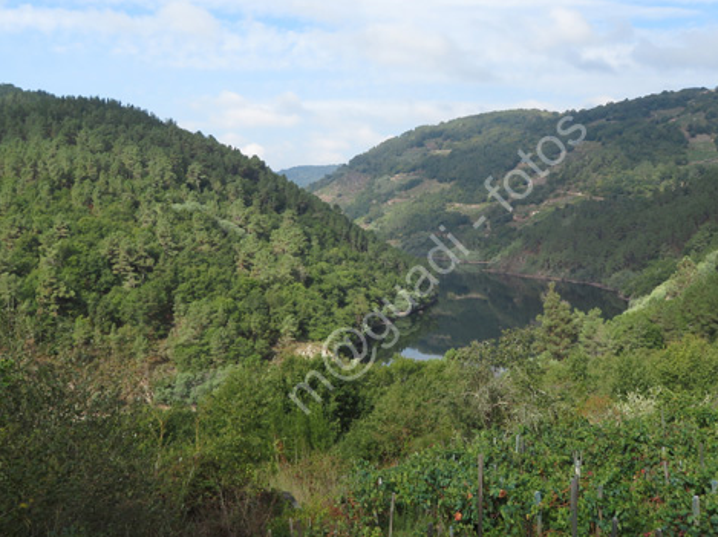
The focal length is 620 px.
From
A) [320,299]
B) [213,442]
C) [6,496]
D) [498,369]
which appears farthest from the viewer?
[320,299]

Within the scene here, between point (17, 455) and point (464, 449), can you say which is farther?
point (464, 449)

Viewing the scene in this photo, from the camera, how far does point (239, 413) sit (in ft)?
47.3

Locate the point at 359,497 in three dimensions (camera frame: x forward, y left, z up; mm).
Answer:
(9754, -32, -3640)

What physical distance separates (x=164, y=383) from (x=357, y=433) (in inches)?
1115

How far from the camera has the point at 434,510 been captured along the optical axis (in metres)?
8.79

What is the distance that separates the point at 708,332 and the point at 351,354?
28.2 meters

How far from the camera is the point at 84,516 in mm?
6496

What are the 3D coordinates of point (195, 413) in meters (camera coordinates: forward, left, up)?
(23.50, 5.89, -5.37)

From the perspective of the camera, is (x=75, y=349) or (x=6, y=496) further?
(x=75, y=349)

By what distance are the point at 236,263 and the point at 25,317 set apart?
71791 mm

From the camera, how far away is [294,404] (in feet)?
75.8

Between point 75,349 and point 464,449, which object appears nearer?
point 75,349

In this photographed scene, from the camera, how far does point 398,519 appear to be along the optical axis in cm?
992

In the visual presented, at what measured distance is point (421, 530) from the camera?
8.90m

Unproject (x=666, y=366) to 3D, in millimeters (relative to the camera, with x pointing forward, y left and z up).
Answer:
(26381, -14003, -4483)

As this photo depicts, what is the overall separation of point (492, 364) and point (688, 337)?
82.7 ft

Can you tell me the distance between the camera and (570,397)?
754 inches

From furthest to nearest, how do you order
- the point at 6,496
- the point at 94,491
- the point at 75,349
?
the point at 75,349
the point at 94,491
the point at 6,496

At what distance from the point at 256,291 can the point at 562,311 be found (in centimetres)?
3566

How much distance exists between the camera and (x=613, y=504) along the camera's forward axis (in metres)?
6.90

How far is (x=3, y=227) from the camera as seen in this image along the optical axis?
72468 mm

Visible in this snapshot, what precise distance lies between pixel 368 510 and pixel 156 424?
184 inches
